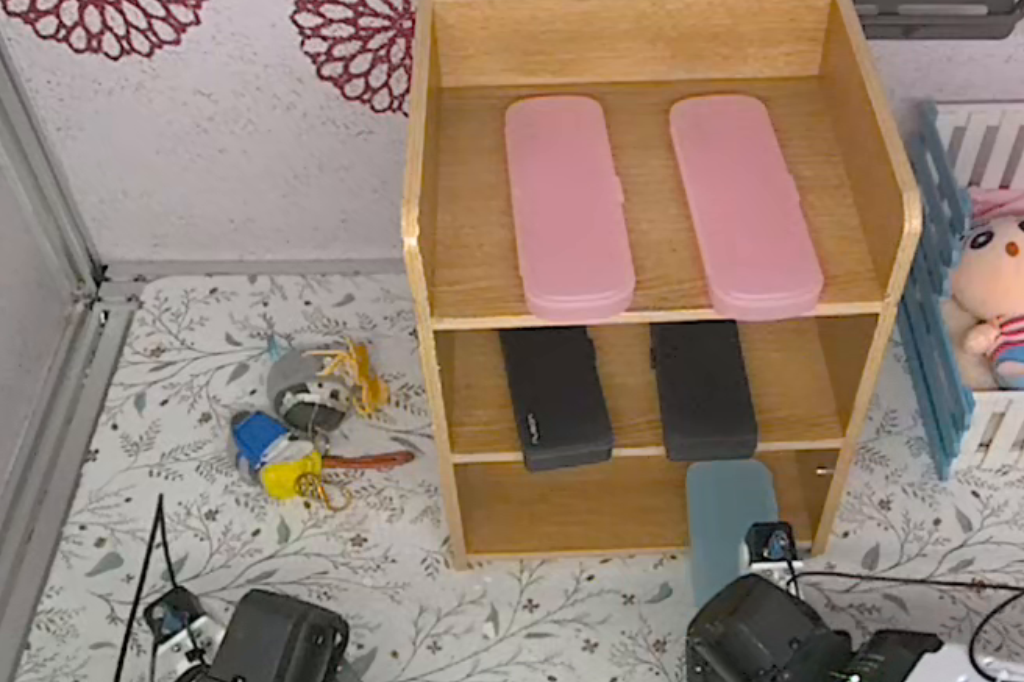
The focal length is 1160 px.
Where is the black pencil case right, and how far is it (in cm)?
(709, 355), 92.5 cm
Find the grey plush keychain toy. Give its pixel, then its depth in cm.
(308, 403), 105.7 cm
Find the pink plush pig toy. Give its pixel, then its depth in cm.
(1016, 261), 103.1 cm
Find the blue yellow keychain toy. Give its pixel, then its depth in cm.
(289, 467), 103.2 cm
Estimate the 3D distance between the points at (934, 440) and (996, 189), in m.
0.27
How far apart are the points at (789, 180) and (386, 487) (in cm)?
47.2
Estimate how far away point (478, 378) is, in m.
0.92
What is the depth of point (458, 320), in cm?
76.4
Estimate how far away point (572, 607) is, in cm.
98.7
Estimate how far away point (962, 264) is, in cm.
104.4
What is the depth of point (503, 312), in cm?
76.8
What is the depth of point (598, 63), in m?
0.91
